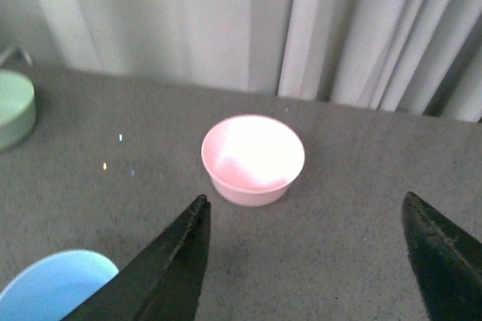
Camera view: the cup seen at 49,290 left or right of the gripper?
Answer: left
Camera view: the sage-green bowl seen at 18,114 left or right of the gripper?
Answer: left
How far must you still advance to be level with the sage-green bowl in m? Leave out the unit.
Answer: 0.281
The cup seen at 49,290 — how far ahead of the fingertips along the approach axis in m? Leave out the unit.
Answer: 0.077
Q: Based on the wrist camera image, which vertical direction must the end effector shift to point directly at the cup seen at 49,290?
Answer: down
